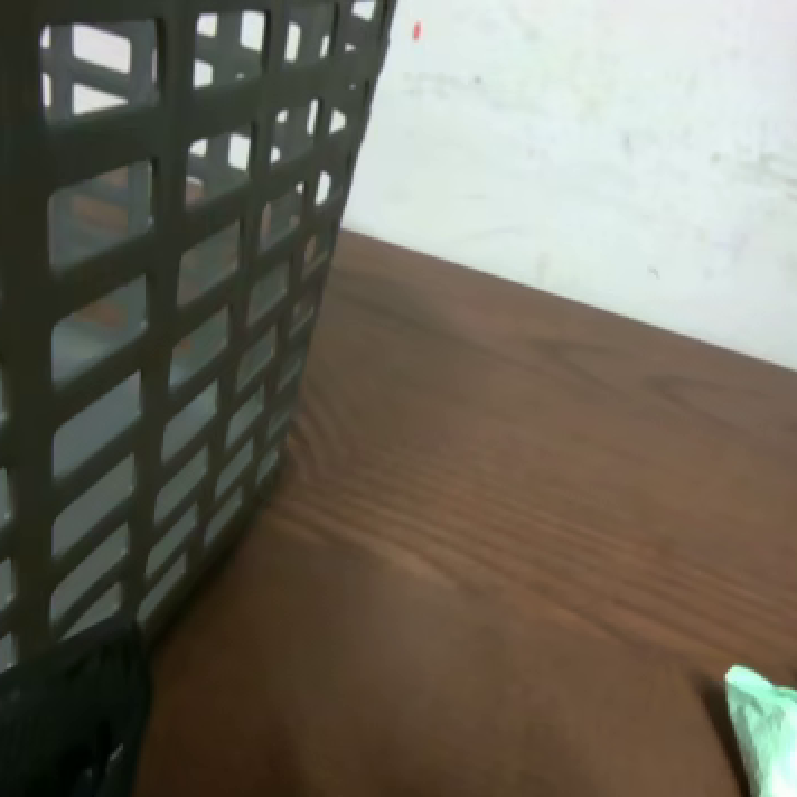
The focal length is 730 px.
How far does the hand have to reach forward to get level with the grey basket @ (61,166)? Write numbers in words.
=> four centimetres
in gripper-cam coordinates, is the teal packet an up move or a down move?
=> down
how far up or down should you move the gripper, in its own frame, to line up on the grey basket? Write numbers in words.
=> up six centimetres
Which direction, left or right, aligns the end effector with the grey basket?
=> left
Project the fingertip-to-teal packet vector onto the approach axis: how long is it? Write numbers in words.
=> eleven centimetres
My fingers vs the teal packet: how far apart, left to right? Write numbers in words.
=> right eleven centimetres
